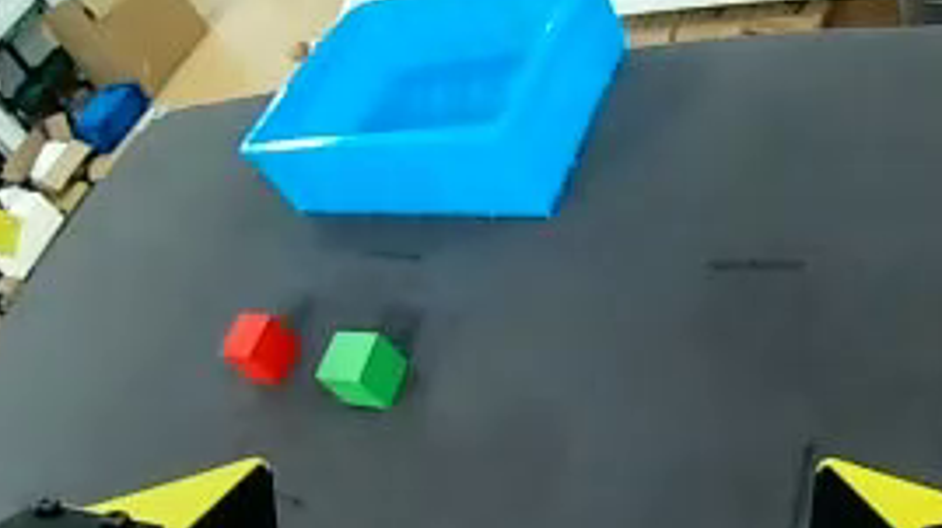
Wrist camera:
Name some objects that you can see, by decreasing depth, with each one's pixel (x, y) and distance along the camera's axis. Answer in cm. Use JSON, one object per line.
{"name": "red cube", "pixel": [257, 344], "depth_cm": 39.9}
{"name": "green cube", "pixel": [358, 368], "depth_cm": 35.4}

